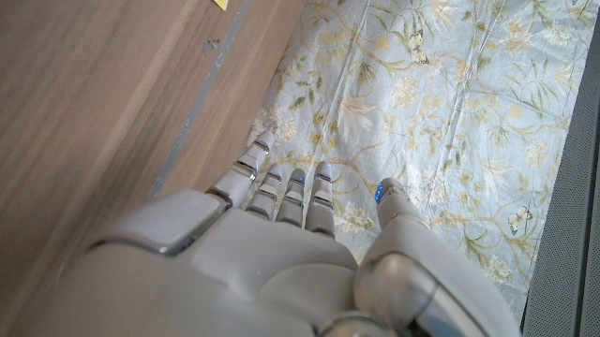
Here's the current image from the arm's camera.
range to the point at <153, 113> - 18.3cm
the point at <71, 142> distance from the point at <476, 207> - 76.6cm
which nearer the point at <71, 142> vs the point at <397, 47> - the point at <71, 142>
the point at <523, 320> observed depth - 59.0cm
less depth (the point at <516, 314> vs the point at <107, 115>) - the point at <107, 115>
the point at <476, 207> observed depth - 57.2cm
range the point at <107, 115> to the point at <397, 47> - 60.7cm
